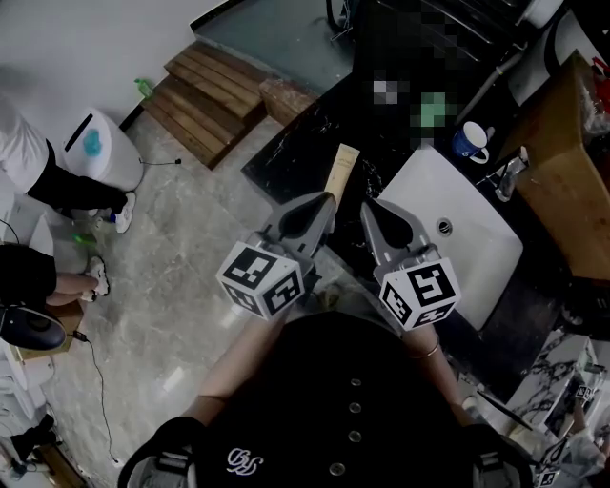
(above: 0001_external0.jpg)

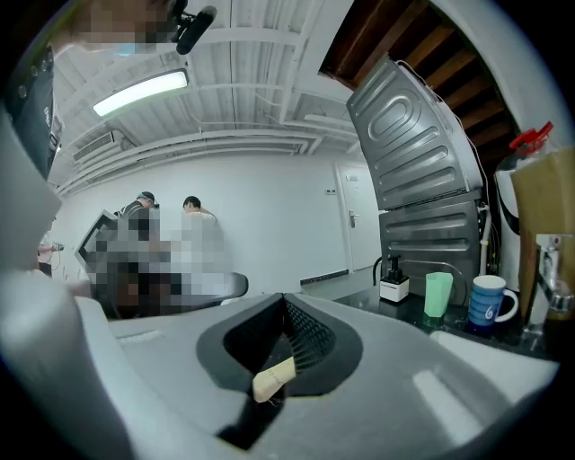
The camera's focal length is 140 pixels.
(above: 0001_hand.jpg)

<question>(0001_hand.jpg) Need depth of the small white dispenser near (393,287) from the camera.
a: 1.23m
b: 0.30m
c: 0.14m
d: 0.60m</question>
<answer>b</answer>
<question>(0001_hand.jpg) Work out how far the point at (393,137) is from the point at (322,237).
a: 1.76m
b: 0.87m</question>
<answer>a</answer>
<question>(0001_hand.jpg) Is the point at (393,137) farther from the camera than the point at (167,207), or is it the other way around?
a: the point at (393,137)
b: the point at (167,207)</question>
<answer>b</answer>
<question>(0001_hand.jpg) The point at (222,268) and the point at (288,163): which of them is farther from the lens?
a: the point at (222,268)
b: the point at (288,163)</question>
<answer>b</answer>
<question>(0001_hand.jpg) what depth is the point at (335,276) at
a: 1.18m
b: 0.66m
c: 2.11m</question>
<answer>c</answer>
